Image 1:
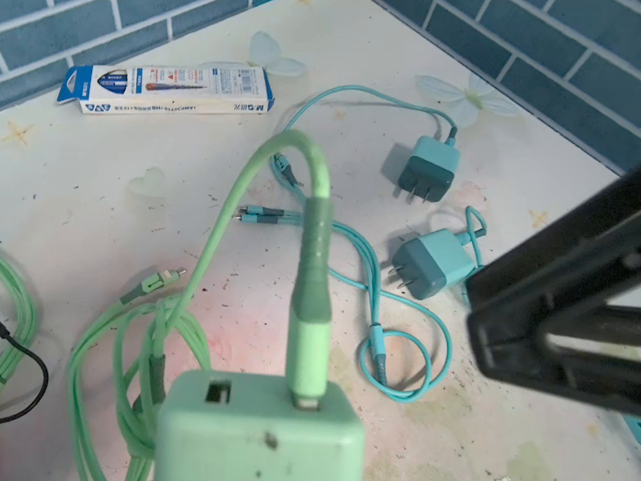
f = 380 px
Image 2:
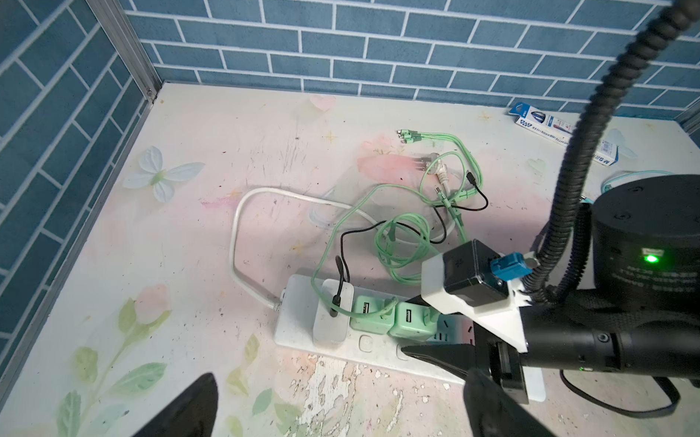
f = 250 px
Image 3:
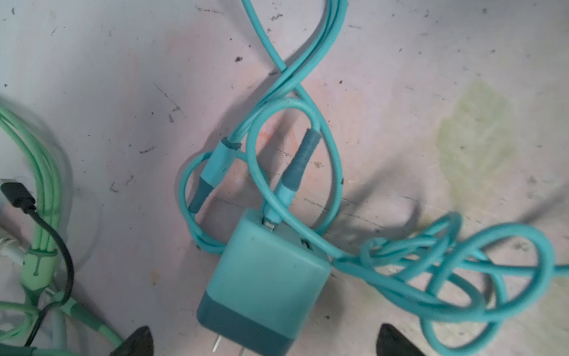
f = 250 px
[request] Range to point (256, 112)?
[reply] 114 millimeters.
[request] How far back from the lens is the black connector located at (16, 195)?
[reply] 129 millimeters.
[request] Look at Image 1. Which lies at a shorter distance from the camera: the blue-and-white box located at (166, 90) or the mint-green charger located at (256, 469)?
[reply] The mint-green charger.
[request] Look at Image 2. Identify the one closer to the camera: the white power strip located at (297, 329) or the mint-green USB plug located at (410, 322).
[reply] The mint-green USB plug.
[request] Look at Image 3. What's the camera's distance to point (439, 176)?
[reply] 115 millimeters.
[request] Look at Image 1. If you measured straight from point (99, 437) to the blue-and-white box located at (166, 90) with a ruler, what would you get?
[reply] 293 millimeters.
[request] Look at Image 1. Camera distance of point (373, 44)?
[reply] 499 millimeters.
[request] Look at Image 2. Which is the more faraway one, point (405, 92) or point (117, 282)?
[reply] Point (405, 92).
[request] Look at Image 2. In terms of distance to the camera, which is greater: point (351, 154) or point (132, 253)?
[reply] Point (351, 154).
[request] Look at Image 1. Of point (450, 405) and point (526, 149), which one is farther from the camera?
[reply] Point (526, 149).
